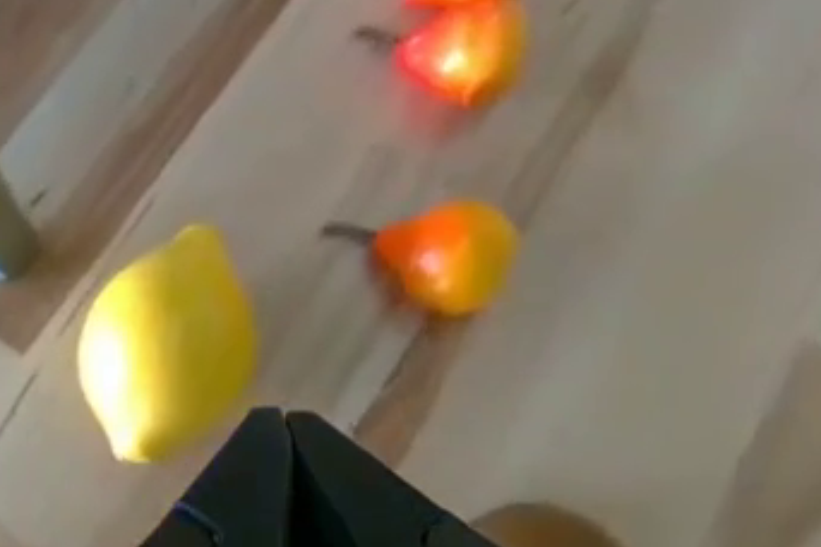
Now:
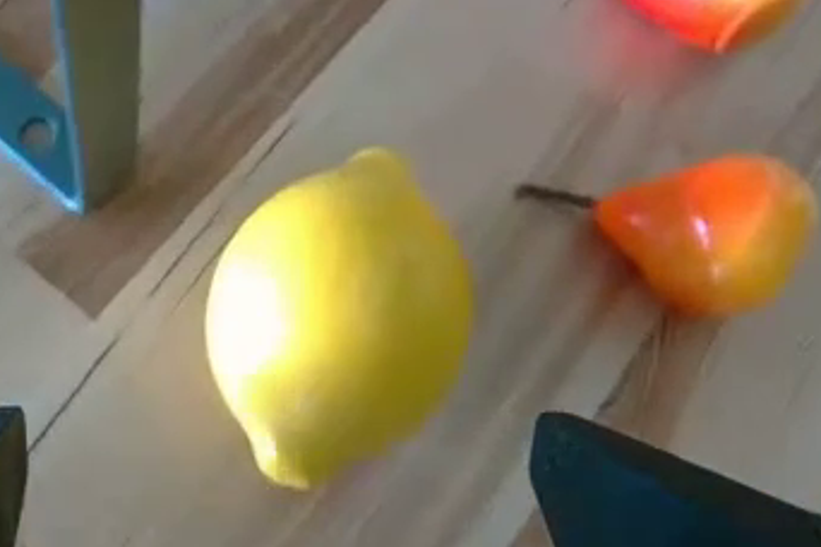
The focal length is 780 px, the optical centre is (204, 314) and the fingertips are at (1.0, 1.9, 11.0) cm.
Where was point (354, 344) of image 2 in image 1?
[163, 374]
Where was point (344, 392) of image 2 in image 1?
[162, 404]
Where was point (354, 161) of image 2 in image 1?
[176, 239]
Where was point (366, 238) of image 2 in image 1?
[170, 304]
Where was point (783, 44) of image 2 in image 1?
[529, 88]
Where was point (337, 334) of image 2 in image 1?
[152, 369]
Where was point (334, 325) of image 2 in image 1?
[149, 363]
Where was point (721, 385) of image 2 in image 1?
[474, 360]
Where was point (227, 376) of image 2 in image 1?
[92, 398]
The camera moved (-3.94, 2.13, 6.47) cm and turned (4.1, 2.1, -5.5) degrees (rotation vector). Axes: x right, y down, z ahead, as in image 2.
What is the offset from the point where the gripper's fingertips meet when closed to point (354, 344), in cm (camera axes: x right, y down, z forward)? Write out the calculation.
Same point in image 1: (163, 374)
Lens distortion: small
With the camera's turn undone = (163, 374) rotated by (-4.1, -2.1, 5.5) degrees = (126, 425)
Disparity in x = 126 - 354 = -228 px
Pixels from centre = 126 - 204 = -78 px
Depth = (focal length × move right - pixels from centre × move ahead) / disparity = (780 × (-3.94) - (-78) × 6.47) / (-228) = (-3073.2 - (-504.66)) / (-228) = -2568.54 / (-228) = 11.3 cm
Right of the camera = (x - centre x) × depth / focal length = (354 - 204) × 11.3 / 780 = 2.2 cm
Down from the camera = (y - centre y) × depth / focal length = (344 - 314) × 11.3 / 780 = 0.4 cm
From the fingertips = (right, down, depth) - fingertips = (2.2, 0.4, 11.3) - (1.0, 1.9, 11.0) = (1.2, -1.5, 0.3) cm
Between the fingers? maybe
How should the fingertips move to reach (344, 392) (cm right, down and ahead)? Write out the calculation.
Same point in image 1: (162, 404)
Lens distortion: small
With the camera's turn undone = (162, 404) rotated by (-4.1, -2.1, 5.5) degrees = (121, 455)
Disparity in x = 121 - 344 = -223 px
Pixels from centre = 121 - 204 = -83 px
Depth = (focal length × move right - pixels from centre × move ahead) / disparity = (780 × (-3.94) - (-83) × 6.47) / (-223) = (-3073.2 - (-537.01)) / (-223) = -2536.19 / (-223) = 11.4 cm
Right of the camera = (x - centre x) × depth / focal length = (344 - 204) × 11.4 / 780 = 2.0 cm
Down from the camera = (y - centre y) × depth / focal length = (392 - 314) × 11.4 / 780 = 1.1 cm
From the fingertips = (right, down, depth) - fingertips = (2.0, 1.1, 11.4) - (1.0, 1.9, 11.0) = (1.0, -0.8, 0.4) cm
Between the fingers? maybe
